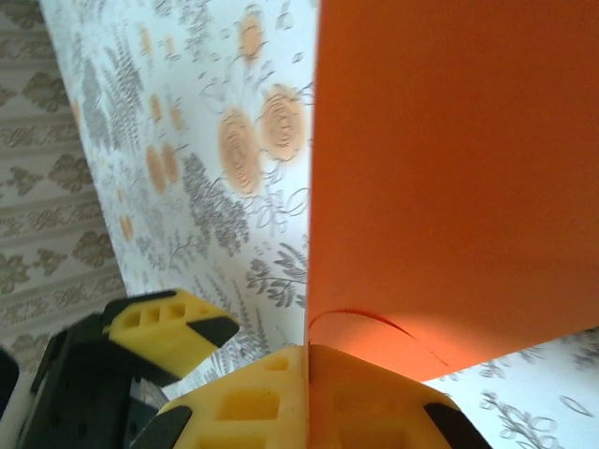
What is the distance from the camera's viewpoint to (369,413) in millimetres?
60

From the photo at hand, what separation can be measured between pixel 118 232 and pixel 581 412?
548 mm

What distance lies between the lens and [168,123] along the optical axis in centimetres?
24.5

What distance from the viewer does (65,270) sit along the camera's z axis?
0.64 m

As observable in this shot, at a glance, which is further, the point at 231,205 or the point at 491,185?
the point at 231,205

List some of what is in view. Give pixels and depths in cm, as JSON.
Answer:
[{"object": "orange paper", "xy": [449, 168], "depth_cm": 9.1}]

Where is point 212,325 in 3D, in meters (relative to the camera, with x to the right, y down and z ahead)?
(-0.046, 0.052, 0.190)

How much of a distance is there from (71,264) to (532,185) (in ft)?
2.40

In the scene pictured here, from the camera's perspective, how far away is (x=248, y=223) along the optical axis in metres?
0.19

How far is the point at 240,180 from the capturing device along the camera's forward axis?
0.608 ft

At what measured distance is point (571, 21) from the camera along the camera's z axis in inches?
2.59

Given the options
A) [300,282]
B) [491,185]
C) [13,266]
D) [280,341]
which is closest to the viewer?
[491,185]

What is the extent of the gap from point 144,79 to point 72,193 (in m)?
0.48

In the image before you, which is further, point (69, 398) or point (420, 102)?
point (69, 398)

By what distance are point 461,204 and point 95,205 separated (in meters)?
0.71

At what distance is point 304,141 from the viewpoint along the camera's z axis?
0.449ft

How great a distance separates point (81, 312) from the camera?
2.144 ft

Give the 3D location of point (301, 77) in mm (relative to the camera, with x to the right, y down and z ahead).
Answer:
(0, -52, 129)
